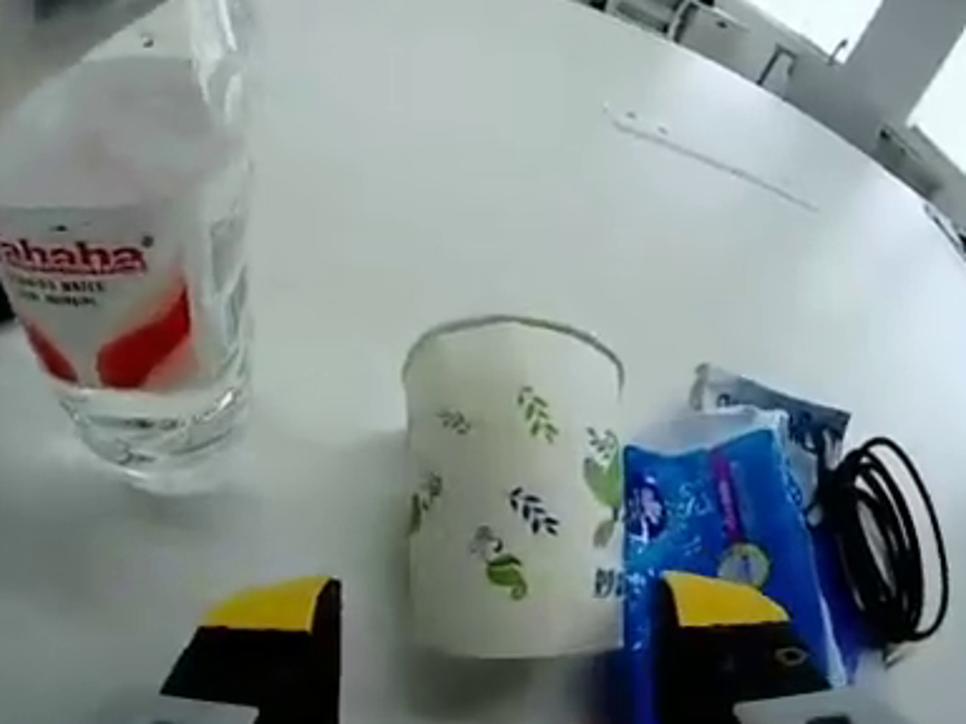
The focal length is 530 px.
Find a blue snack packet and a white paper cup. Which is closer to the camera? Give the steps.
Blue snack packet: pixel (713, 511), depth ≈ 16.1 cm
White paper cup: pixel (516, 541), depth ≈ 10.7 cm
Comparison: 10.7 < 16.1
Answer: white paper cup
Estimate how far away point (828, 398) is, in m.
0.285
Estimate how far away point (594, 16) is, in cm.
80.1
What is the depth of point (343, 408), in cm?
17.6
